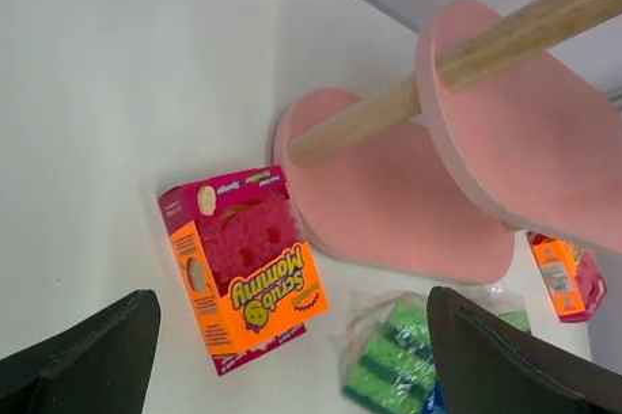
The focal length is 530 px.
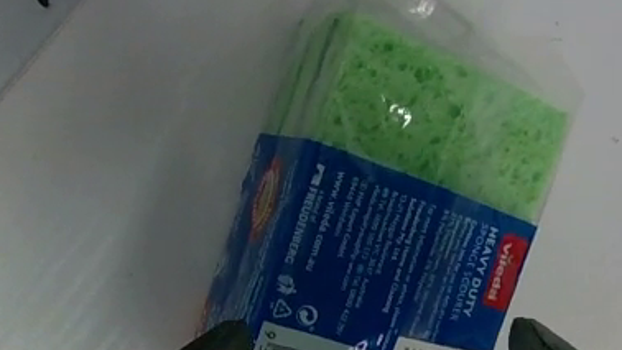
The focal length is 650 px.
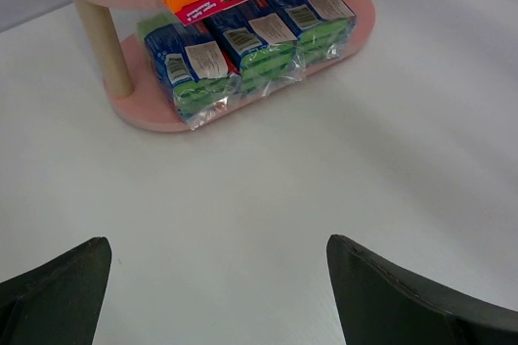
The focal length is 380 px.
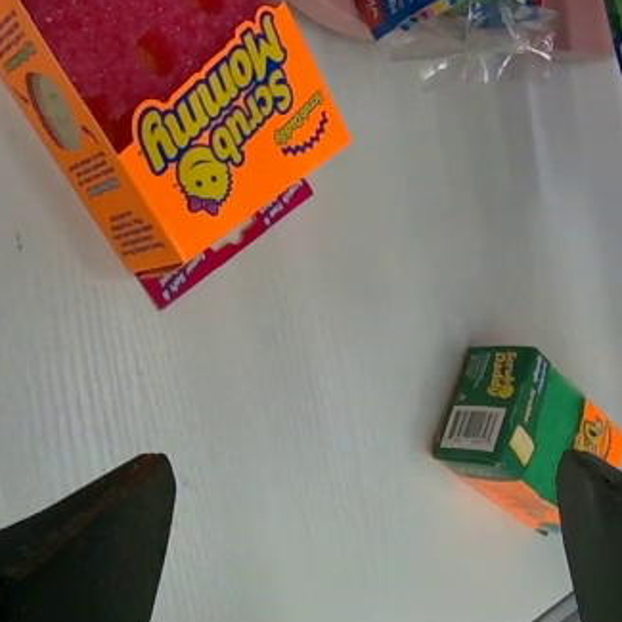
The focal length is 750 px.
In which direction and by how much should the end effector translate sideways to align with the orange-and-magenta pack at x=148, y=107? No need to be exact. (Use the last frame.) Roughly 75 mm left.
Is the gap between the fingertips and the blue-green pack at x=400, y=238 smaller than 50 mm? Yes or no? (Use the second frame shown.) yes
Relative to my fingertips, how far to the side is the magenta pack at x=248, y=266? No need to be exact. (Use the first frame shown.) About 34 mm left, I think.
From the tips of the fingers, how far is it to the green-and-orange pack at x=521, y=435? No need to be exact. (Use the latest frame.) Looks like 259 mm.
